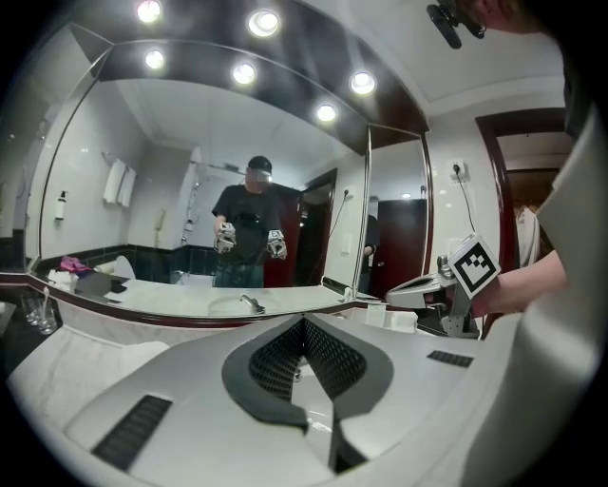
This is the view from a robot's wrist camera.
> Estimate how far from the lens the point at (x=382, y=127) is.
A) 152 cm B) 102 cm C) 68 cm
C
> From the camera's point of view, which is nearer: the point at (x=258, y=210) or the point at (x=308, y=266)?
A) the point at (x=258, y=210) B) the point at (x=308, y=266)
A
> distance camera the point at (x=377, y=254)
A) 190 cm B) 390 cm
A
